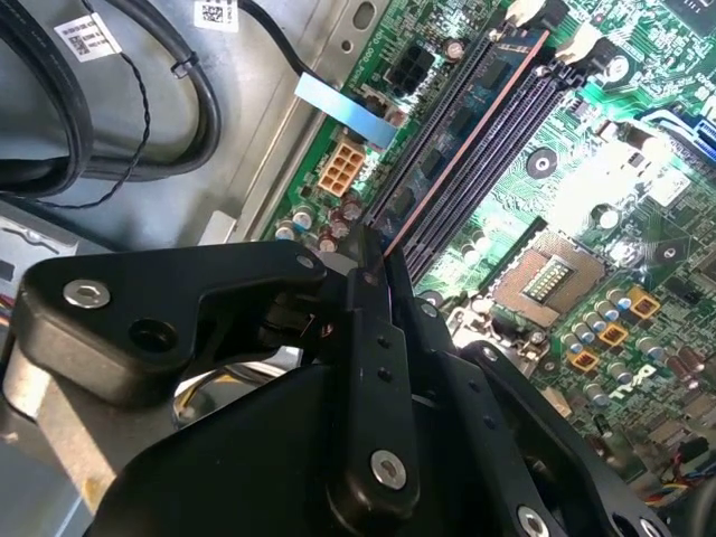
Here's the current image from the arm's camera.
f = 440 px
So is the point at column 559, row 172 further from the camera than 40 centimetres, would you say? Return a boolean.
False
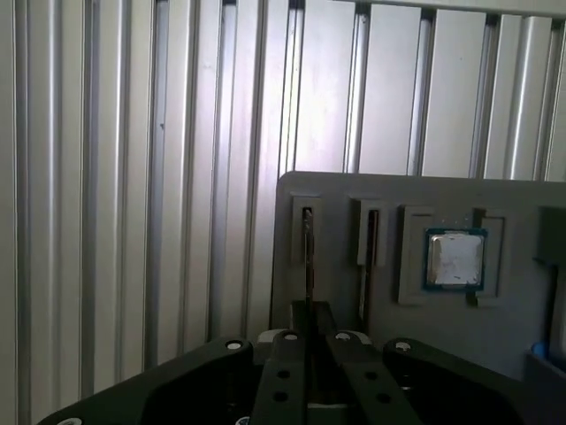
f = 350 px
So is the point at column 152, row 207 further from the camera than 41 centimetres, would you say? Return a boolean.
False
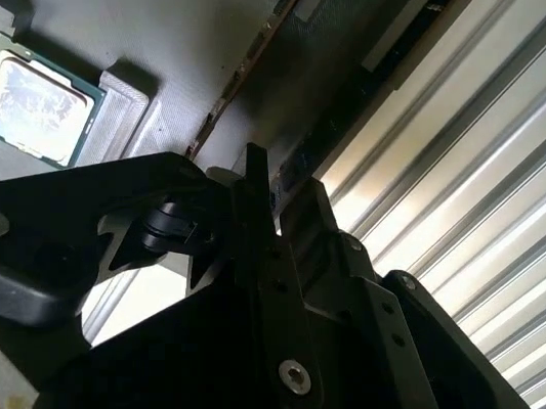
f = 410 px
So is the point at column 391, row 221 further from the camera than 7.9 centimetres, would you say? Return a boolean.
True
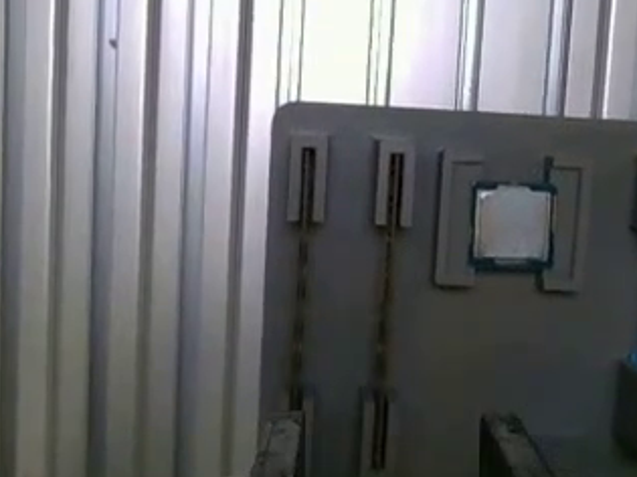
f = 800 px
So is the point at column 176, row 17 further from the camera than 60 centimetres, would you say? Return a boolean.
False
